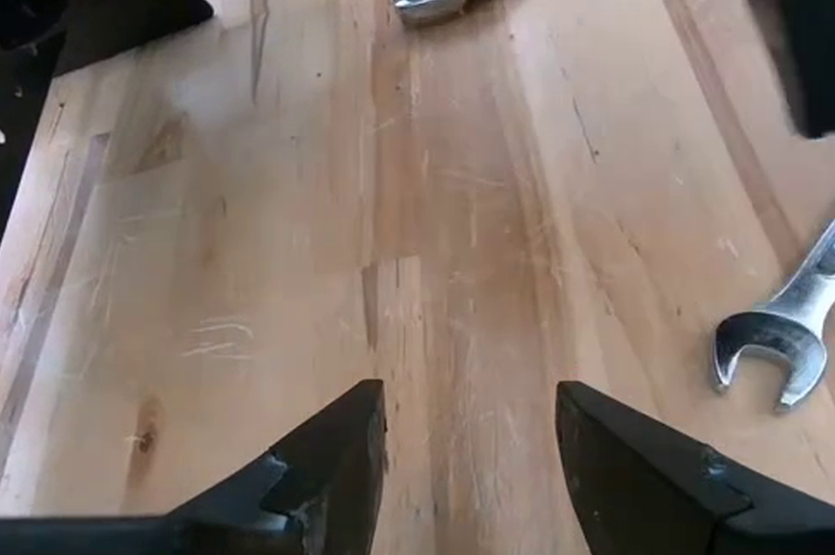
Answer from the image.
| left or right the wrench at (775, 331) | right |
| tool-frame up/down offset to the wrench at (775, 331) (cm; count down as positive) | -1 |
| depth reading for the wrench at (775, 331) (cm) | 12 |
